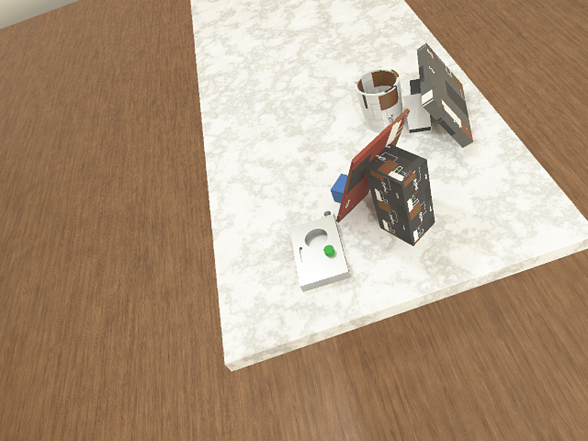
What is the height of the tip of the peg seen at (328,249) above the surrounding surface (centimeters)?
0.9
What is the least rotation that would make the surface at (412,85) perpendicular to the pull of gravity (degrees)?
0
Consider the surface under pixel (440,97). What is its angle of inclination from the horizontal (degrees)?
60
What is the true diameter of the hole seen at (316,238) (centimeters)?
3.9
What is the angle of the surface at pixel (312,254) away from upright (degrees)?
90
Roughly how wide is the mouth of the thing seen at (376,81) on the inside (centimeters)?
7.4
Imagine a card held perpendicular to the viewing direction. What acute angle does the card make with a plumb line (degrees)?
46
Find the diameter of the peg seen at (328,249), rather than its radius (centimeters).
1.6
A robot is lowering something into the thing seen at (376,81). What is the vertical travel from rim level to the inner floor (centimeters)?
9.1
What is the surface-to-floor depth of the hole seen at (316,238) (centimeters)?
1.3
